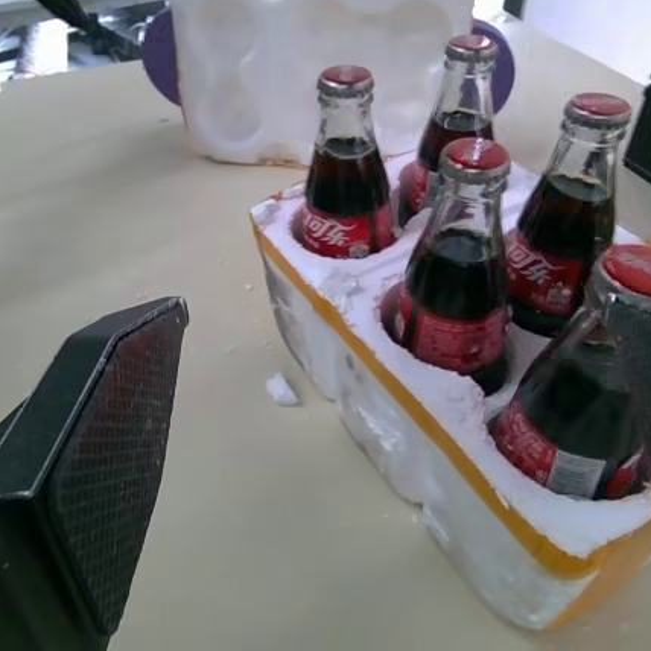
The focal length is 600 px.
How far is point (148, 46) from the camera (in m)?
0.518
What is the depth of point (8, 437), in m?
0.061
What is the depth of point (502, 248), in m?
0.246
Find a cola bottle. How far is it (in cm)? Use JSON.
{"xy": [566, 224], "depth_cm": 27.4}
